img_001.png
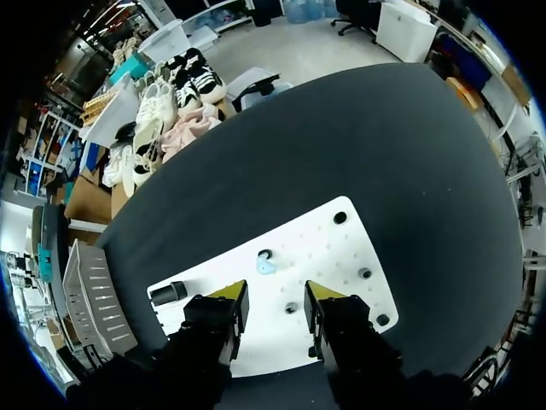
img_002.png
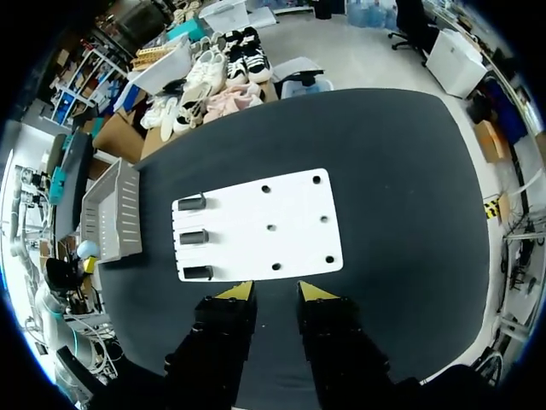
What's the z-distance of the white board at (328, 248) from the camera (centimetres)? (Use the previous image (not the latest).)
Approximately 16.7 cm
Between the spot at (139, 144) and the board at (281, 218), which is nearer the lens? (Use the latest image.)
The board at (281, 218)
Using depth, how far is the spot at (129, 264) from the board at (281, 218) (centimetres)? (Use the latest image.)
Approximately 43.2 cm
